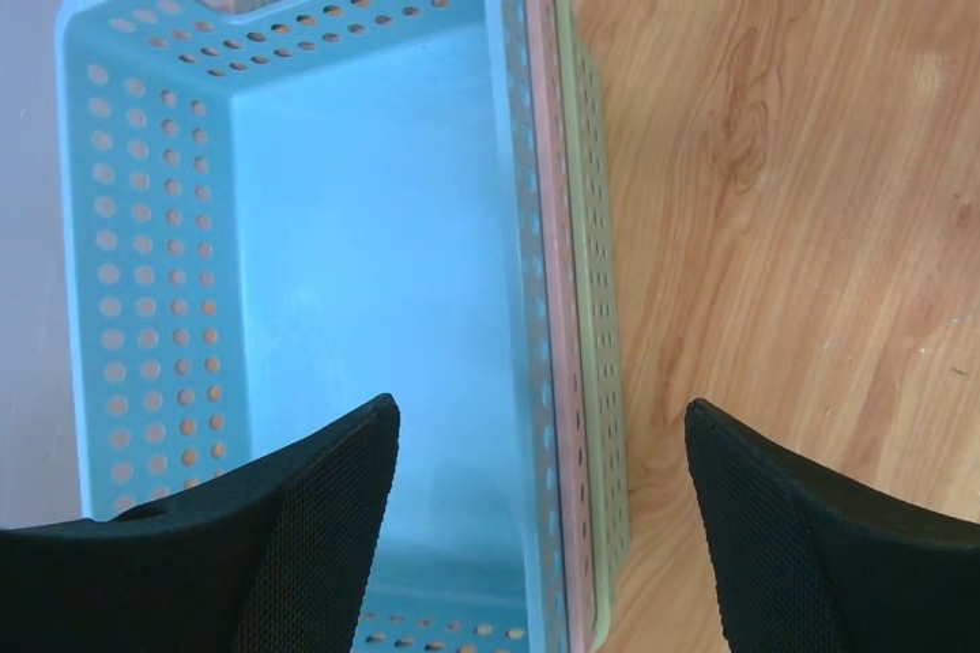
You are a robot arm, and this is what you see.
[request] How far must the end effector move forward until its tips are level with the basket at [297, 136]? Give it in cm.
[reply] Approximately 19.1 cm
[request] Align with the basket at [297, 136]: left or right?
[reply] Left
